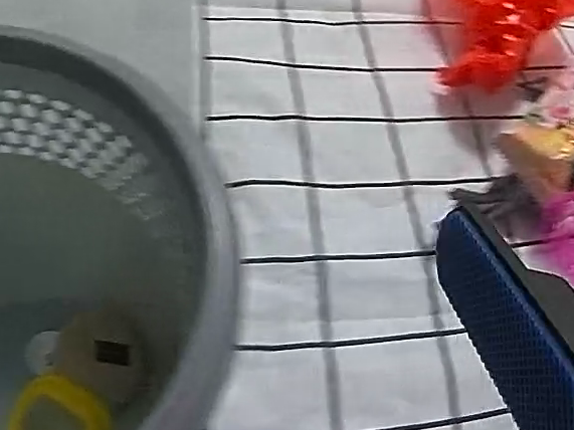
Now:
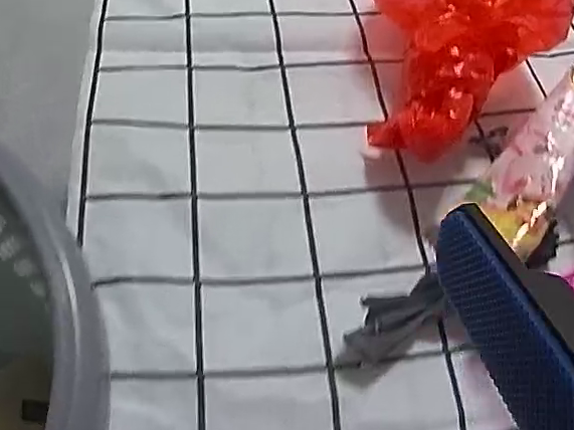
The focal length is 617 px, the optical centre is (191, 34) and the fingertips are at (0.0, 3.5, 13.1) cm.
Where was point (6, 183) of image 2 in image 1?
[145, 100]
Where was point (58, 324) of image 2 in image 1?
[202, 217]
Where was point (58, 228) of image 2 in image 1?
[193, 140]
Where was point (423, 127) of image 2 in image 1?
[487, 63]
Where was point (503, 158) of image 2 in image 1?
[547, 95]
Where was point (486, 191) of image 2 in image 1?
[535, 118]
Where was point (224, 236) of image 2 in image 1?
[328, 150]
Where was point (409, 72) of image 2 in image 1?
[470, 26]
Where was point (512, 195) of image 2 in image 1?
[559, 118]
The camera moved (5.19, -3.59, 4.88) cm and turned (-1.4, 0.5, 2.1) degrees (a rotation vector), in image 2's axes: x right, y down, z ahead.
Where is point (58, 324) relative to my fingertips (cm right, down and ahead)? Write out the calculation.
In image 1: (202, 217)
Lens distortion: too large to triangulate
Estimated depth ≈ 19.0 cm
Right of the camera ≈ -4.5 cm
Down from the camera ≈ 9.9 cm
From the fingertips = (right, down, depth) - fingertips = (-4.5, 9.9, 19.0) - (0.0, 3.5, 13.1) = (-4.5, 6.4, 5.9) cm
Between the fingers? no
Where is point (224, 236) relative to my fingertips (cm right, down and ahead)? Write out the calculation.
In image 1: (328, 150)
Lens distortion: small
With the camera's turn undone = (328, 150) rotated by (1.4, -0.5, -2.1) degrees = (326, 129)
Parallax in y = 129 - 236 = -107 px
Pixels from centre = 129 - 34 = 95 px
Depth = (focal length * move down - pixels from centre * move ahead) / parallax = (617 * (-3.59) - 95 * 4.88) / (-107) = (-2215.03 - 463.6) / (-107) = -2678.63 / (-107) = 25.0 cm
Right of the camera ≈ 1.4 cm
Down from the camera ≈ 8.5 cm
From the fingertips = (right, down, depth) - fingertips = (1.4, 8.5, 25.0) - (0.0, 3.5, 13.1) = (1.4, 5.0, 11.9) cm
Between the fingers? no
